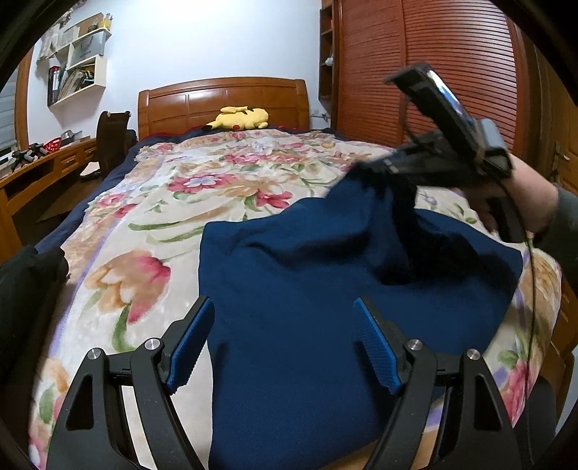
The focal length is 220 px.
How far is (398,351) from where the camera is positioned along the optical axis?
0.222ft

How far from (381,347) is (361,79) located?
1.63m

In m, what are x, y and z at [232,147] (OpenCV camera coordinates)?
(-0.276, -0.515, 1.106)

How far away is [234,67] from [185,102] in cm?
50.8

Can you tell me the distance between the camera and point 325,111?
6.002 ft

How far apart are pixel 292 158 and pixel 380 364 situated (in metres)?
0.84

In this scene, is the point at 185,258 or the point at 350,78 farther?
the point at 350,78

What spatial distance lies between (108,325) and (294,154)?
2.907ft

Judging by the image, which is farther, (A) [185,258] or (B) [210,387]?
(A) [185,258]

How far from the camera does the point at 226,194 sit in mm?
508

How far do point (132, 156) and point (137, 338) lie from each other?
133.5 centimetres

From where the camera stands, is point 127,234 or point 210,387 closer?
point 210,387

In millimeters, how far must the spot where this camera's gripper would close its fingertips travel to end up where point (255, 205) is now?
357

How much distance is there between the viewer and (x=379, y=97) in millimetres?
1052

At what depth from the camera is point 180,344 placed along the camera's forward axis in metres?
0.07

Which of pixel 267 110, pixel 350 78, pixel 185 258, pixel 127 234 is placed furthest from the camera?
pixel 267 110

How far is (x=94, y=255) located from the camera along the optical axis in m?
0.29

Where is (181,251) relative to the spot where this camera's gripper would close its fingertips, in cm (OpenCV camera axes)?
(-15.4, -2.1, 18.3)

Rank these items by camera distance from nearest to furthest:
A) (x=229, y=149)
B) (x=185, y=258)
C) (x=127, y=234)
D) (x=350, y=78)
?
(x=185, y=258)
(x=127, y=234)
(x=229, y=149)
(x=350, y=78)

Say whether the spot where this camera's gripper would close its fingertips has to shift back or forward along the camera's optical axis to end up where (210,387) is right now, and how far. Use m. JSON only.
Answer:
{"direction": "forward", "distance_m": 0.020}

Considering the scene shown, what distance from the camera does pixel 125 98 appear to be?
1173mm

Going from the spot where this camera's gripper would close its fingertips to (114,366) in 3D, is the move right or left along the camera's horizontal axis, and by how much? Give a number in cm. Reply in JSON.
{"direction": "left", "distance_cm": 6.5}

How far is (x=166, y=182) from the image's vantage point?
1.919 ft

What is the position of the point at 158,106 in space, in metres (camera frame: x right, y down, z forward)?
(-0.963, -1.050, 1.289)

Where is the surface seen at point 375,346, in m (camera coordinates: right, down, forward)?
(0.039, 0.044, 0.082)

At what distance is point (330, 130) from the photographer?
5.044 feet

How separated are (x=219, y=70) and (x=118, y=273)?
1.84 metres
